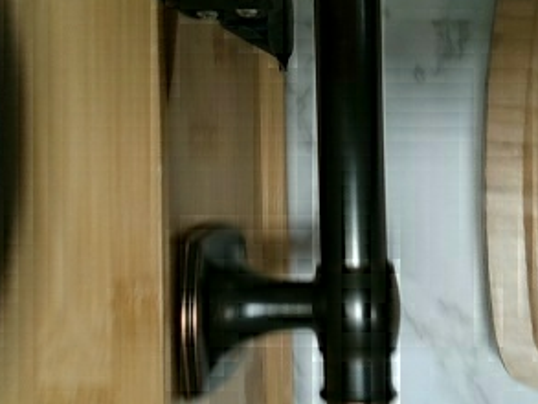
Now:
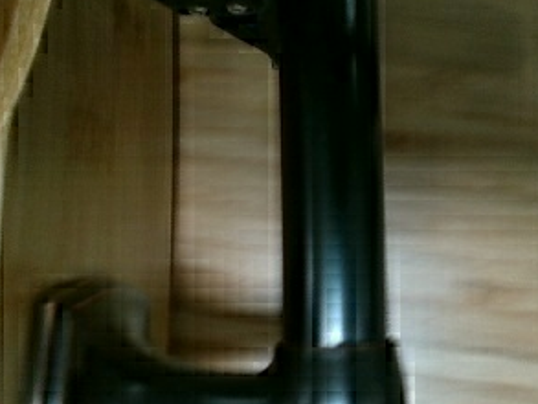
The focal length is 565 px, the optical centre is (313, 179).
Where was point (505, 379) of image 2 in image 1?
out of view
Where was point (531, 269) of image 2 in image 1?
out of view
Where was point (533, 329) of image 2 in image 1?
out of view
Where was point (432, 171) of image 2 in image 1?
out of view
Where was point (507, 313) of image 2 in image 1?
out of view
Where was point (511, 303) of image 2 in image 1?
out of view
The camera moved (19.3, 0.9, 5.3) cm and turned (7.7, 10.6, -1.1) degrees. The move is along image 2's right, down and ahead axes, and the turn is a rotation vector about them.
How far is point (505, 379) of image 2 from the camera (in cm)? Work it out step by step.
In image 1: out of view, so can't triangulate
Depth ≈ 17.5 cm
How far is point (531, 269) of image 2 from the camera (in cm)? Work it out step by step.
In image 1: out of view, so can't triangulate
Depth ≈ 17.8 cm
